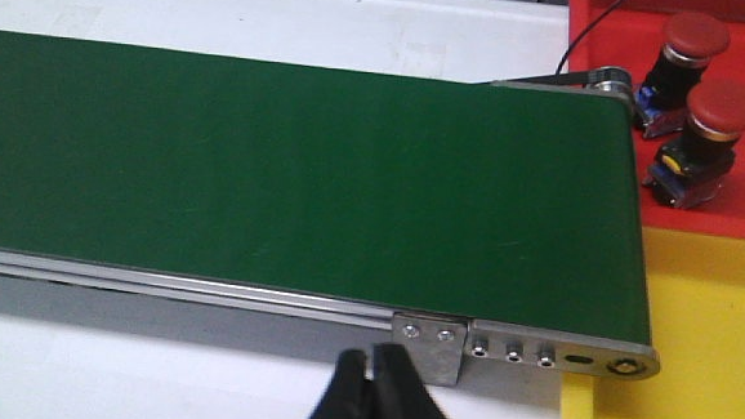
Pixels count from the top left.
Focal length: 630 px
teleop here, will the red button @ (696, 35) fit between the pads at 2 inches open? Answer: yes
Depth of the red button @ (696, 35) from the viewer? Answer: about 14.8 inches
